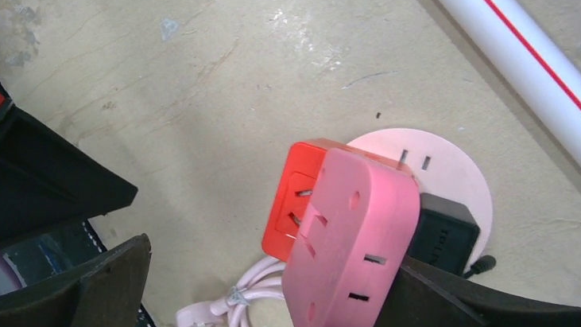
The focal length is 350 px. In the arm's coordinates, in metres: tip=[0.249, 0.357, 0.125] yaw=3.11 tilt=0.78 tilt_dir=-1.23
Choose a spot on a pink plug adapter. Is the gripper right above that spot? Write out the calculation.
Pink plug adapter: at (360, 218)
Where the gripper would land: (268, 226)
Error right in the picture ≈ 0.046 m
Error up in the picture ≈ 0.018 m
Picture right, in the arm's axes = (cos(yaw), sin(yaw)) = (cos(3.11), sin(3.11)) = (-1.000, 0.032)
Picture up, in the arm's axes = (-sin(yaw), cos(yaw)) = (-0.032, -1.000)
Move = error right * picture right + error up * picture up = 0.046 * (-1.000, 0.032) + 0.018 * (-0.032, -1.000) = (-0.047, -0.017) m
Goal = tip + move = (0.249, 0.357) + (-0.047, -0.017) = (0.202, 0.340) m
Length of the move = sqrt((-0.047)^2 + (-0.017)^2) = 0.050 m
Lined up (within 0.02 m)? 0.050 >= 0.02, so no
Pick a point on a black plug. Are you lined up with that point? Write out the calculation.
Black plug: at (484, 264)
Where the gripper would land: (268, 226)
Error right in the picture ≈ 0.114 m
Error up in the picture ≈ -0.032 m
Picture right, in the arm's axes = (cos(yaw), sin(yaw)) = (cos(3.11), sin(3.11)) = (-1.000, 0.032)
Picture up, in the arm's axes = (-sin(yaw), cos(yaw)) = (-0.032, -1.000)
Move = error right * picture right + error up * picture up = 0.114 * (-1.000, 0.032) + (-0.032) * (-0.032, -1.000) = (-0.113, 0.036) m
Goal = tip + move = (0.249, 0.357) + (-0.113, 0.036) = (0.136, 0.393) m
Length of the move = sqrt((-0.113)^2 + 0.036^2) = 0.119 m
Lined up (within 0.02 m)? 0.119 >= 0.02, so no
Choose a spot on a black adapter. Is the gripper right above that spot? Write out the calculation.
Black adapter: at (447, 230)
Where the gripper would land: (268, 226)
Error right in the picture ≈ 0.080 m
Error up in the picture ≈ 0.003 m
Picture right, in the arm's axes = (cos(yaw), sin(yaw)) = (cos(3.11), sin(3.11)) = (-1.000, 0.032)
Picture up, in the arm's axes = (-sin(yaw), cos(yaw)) = (-0.032, -1.000)
Move = error right * picture right + error up * picture up = 0.080 * (-1.000, 0.032) + 0.003 * (-0.032, -1.000) = (-0.080, 0.000) m
Goal = tip + move = (0.249, 0.357) + (-0.080, 0.000) = (0.169, 0.357) m
Length of the move = sqrt((-0.080)^2 + 0.000^2) = 0.080 m
Lined up (within 0.02 m)? 0.080 >= 0.02, so no
